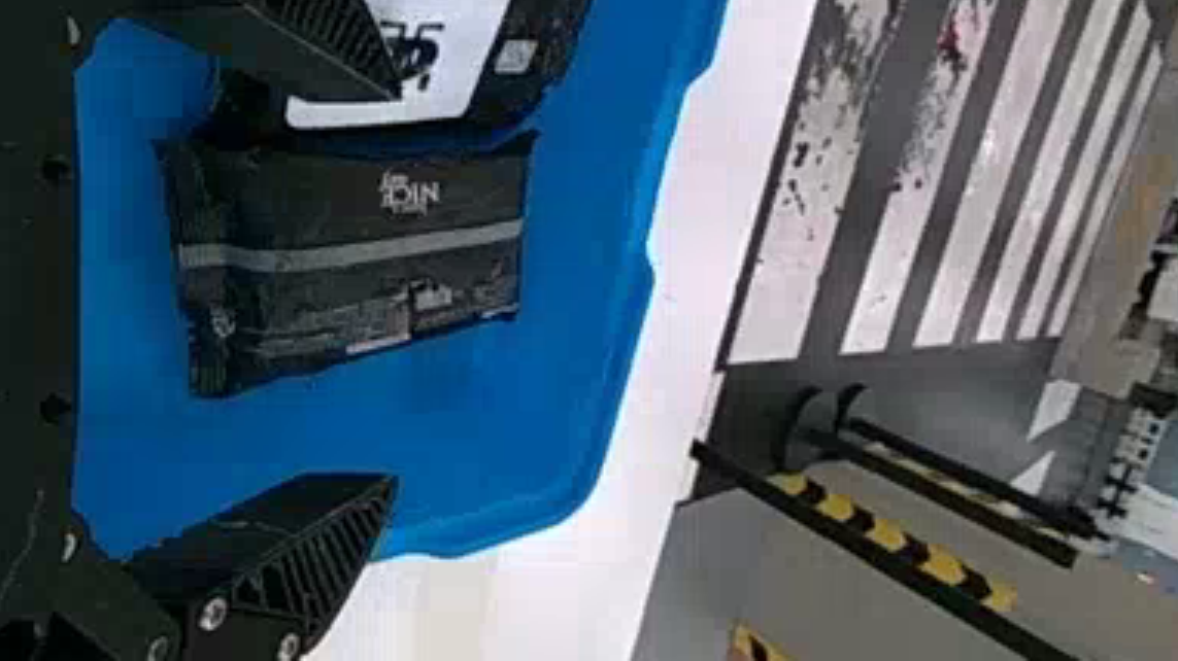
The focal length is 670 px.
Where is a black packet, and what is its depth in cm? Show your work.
Pixel: (350, 254)
Edge pixels: (176, 269), (516, 262)
Span in pixels = √((516 - 176)² + (269 - 262)²) = 340 px
Physical span ≈ 11.7 cm
Distance from the camera = focal length · physical span / span in pixels = 670 · 11.7 / 340 = 23.1 cm
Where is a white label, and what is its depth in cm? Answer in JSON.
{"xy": [437, 16], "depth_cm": 21.0}
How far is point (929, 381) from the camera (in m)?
3.336
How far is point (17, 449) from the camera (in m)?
0.079
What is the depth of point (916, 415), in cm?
337.2
